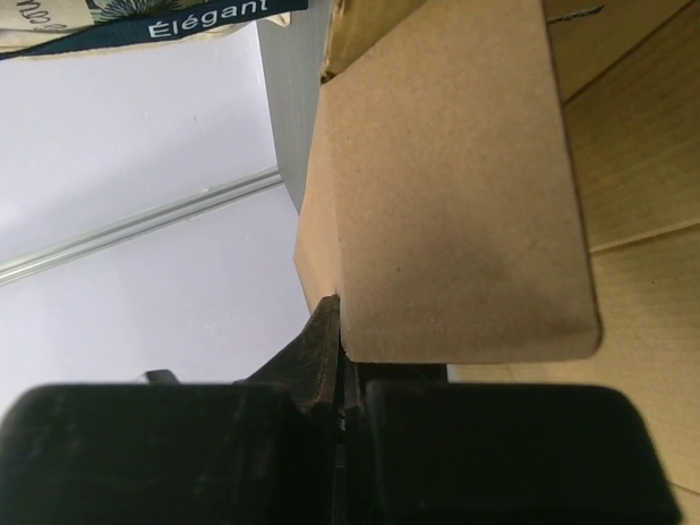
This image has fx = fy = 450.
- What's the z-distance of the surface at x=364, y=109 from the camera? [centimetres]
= 9.1
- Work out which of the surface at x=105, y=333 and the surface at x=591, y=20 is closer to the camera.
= surface at x=591, y=20
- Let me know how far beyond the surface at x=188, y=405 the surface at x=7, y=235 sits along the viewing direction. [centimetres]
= 67.8
